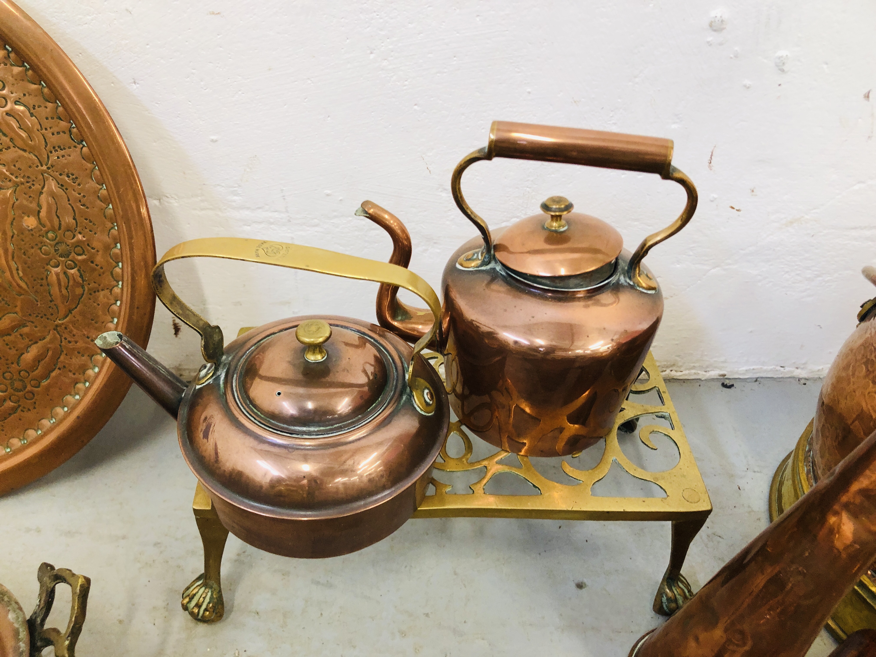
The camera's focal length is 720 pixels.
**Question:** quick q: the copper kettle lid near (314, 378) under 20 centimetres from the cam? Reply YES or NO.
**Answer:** NO

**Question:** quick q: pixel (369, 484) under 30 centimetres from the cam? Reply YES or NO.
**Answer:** NO

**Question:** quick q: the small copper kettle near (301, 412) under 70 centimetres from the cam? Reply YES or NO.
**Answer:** YES

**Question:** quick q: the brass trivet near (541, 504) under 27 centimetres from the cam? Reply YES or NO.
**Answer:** NO

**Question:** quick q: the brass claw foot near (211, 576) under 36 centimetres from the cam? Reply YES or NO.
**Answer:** NO

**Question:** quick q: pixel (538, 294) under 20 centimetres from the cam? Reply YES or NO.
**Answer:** NO

